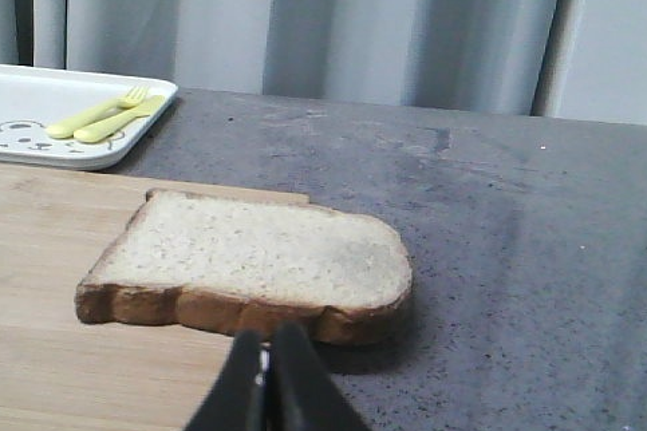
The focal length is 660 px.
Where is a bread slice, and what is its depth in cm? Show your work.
Location: (205, 263)
Edges: (102, 254), (410, 283)
Span in the image = sqrt((410 - 102)^2 + (283 - 254)^2) = 309 px
True span ≈ 13.5 cm
Distance = focal length * true span / span in the image = 660 * 13.5 / 309 = 28.8 cm
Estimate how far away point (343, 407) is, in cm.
8.5
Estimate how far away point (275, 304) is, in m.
0.26
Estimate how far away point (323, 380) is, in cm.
9.2
